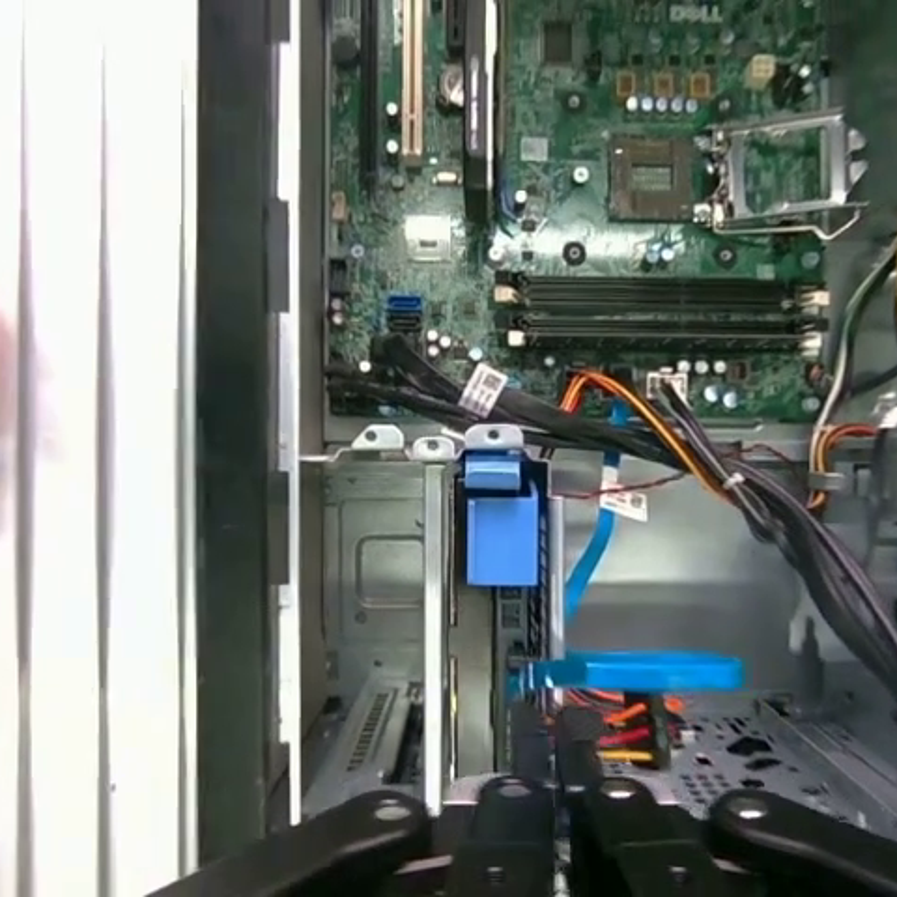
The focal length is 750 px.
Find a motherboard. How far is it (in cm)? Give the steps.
Position in the image: (537, 191)
Opposite edges: (330, 207), (796, 211)
Apparent size = √((796 - 330)² + (211 - 207)²) = 466 px
Physical size ≈ 22.2 cm
Depth = focal length · physical size / apparent size = 750 · 22.2 / 466 = 35.7 cm
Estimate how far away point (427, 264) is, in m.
0.359
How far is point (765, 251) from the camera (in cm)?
36.8
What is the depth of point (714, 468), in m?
0.309
